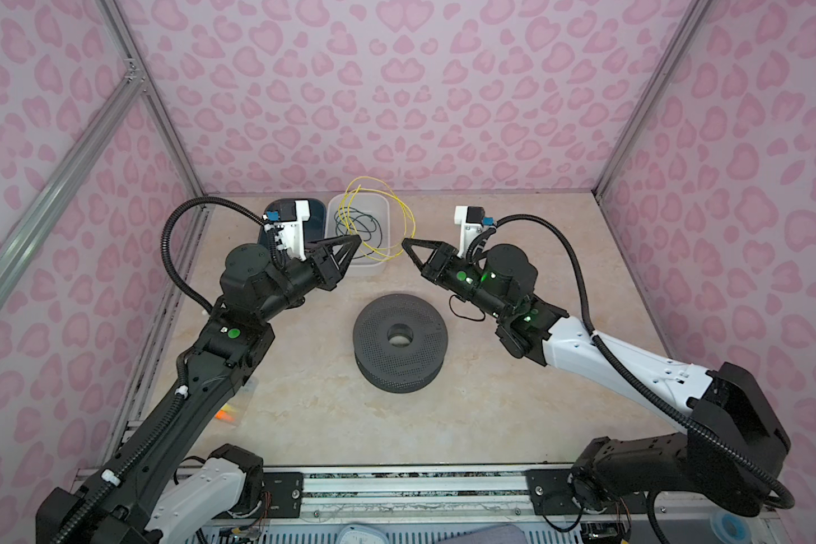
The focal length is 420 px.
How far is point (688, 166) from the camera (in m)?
0.938
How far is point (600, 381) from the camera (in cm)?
53.3
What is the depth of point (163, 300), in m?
1.068
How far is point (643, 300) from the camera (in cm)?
105.4
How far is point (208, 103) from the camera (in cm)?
103.7
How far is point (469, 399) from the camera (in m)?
0.859
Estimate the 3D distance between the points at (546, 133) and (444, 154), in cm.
27.2
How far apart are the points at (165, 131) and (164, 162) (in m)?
0.085
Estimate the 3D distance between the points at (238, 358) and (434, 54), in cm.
76.8
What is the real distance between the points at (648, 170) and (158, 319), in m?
1.280
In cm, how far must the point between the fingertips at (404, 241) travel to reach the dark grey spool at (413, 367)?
27.1
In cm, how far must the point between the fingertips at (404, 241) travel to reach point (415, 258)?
4.4
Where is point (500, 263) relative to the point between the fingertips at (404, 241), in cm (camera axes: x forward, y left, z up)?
-15.7, -12.5, -2.6
